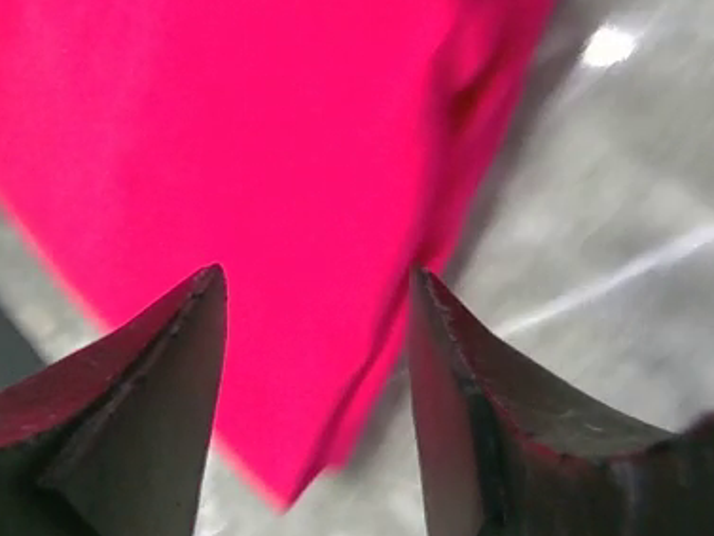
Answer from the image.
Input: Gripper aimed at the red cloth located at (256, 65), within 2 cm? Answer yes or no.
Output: no
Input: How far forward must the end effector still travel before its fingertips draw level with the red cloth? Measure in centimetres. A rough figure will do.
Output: 9
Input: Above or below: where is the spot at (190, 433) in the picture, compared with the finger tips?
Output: below
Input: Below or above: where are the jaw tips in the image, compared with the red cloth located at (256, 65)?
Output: below
